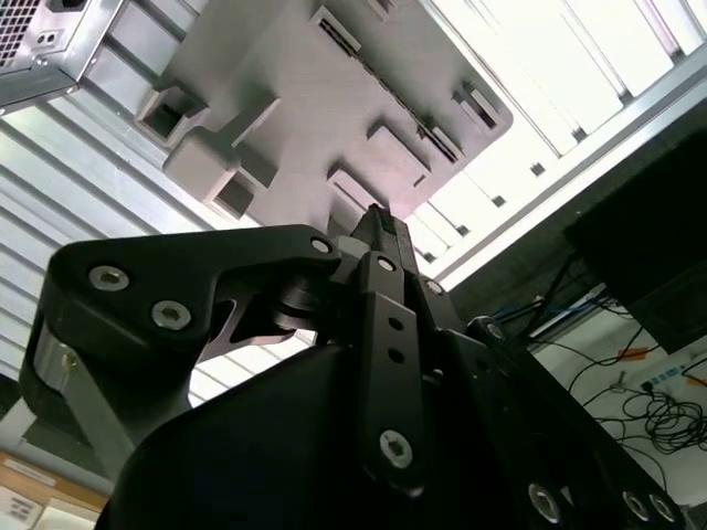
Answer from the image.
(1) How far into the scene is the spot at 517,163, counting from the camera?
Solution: roughly 358mm
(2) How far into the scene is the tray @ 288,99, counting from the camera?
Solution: roughly 331mm
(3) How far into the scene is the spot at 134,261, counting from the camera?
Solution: roughly 83mm
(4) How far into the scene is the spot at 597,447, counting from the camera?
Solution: roughly 89mm
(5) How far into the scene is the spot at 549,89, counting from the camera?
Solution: roughly 326mm
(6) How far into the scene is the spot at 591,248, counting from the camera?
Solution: roughly 1201mm
